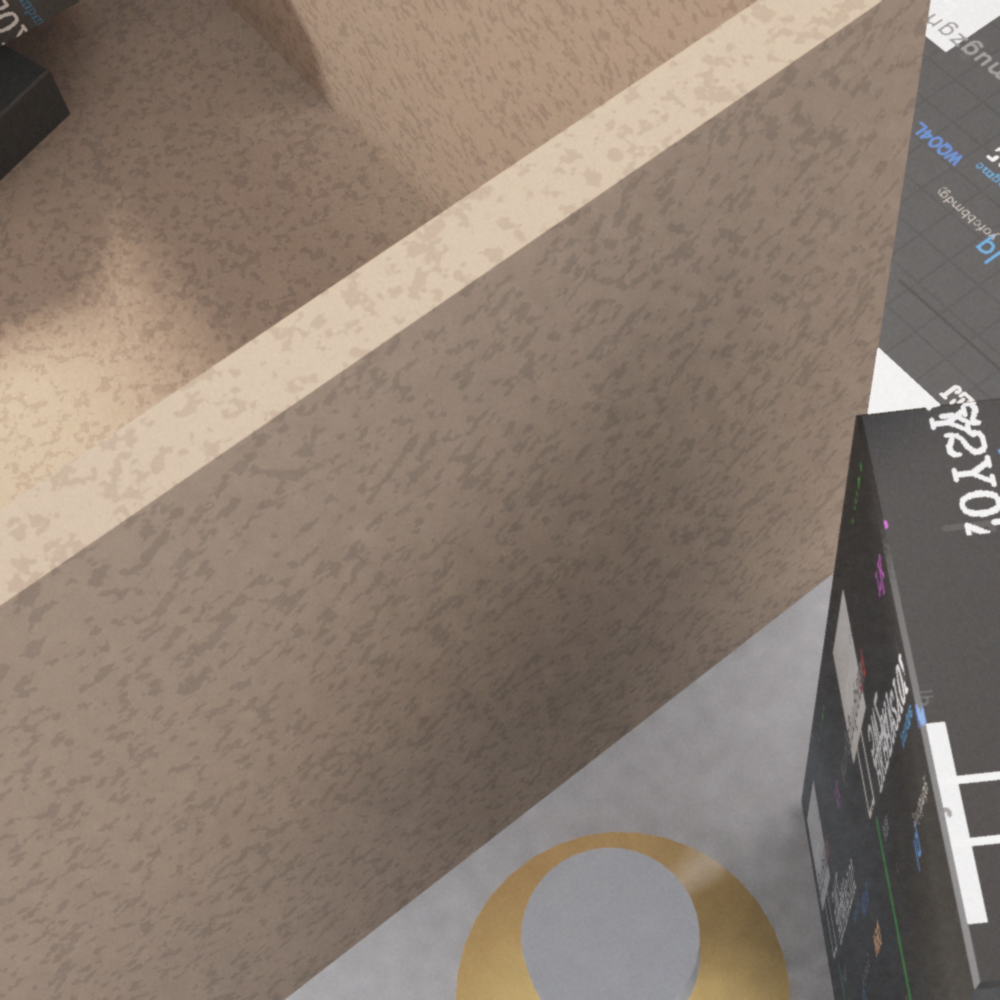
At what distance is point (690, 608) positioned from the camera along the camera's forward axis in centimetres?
42.1

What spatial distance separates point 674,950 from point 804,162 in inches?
5.37

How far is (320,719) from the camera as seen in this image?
33.4cm

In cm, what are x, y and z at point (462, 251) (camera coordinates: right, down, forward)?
(-0.6, -3.8, 26.4)

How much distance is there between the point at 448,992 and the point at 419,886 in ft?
0.088

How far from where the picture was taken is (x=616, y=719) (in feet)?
1.455

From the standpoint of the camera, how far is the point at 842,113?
11.70 inches

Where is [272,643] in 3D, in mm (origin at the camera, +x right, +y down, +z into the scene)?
(-40, 25, 301)

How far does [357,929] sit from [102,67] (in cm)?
31.6

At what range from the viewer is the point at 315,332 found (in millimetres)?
260

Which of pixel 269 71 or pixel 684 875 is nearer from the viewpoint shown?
pixel 684 875

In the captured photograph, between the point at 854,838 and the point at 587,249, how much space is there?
0.138 meters

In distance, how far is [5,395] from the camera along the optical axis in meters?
0.527

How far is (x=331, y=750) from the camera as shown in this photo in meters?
0.347

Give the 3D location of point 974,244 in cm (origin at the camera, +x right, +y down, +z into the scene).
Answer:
(35.8, -19.3, 130.4)

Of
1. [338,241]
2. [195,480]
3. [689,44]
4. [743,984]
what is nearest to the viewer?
[195,480]

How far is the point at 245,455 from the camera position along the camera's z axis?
255 millimetres

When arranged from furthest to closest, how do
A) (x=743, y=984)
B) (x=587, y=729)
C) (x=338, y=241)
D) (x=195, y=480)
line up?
(x=338, y=241) → (x=587, y=729) → (x=743, y=984) → (x=195, y=480)

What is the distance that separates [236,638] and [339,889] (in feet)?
0.430

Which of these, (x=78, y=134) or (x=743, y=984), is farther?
(x=78, y=134)

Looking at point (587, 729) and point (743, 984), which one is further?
point (587, 729)

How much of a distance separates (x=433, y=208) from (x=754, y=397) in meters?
0.212

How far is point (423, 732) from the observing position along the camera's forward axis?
37.0 centimetres
